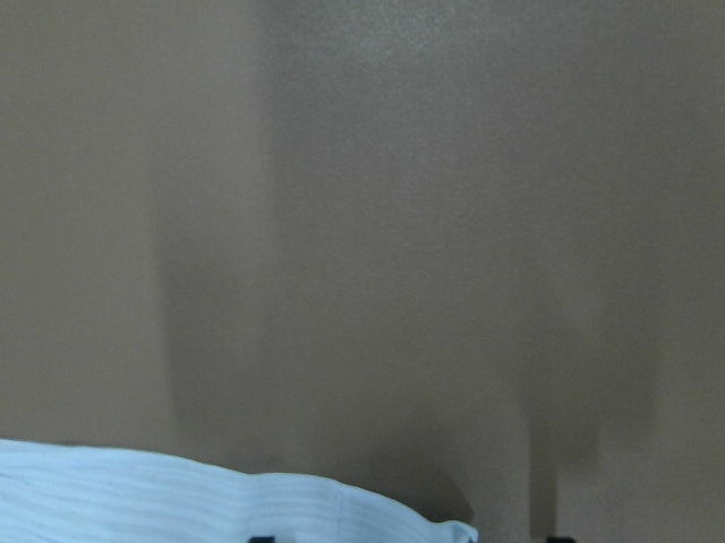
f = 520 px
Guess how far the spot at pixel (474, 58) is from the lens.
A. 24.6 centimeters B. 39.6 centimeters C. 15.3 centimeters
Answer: C.
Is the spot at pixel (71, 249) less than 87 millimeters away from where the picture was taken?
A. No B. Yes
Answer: A.
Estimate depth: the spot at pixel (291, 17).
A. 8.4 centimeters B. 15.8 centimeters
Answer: B.
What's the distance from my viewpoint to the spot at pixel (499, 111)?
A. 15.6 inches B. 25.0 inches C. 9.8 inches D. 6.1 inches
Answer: D.
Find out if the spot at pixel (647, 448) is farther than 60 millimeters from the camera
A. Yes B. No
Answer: A.
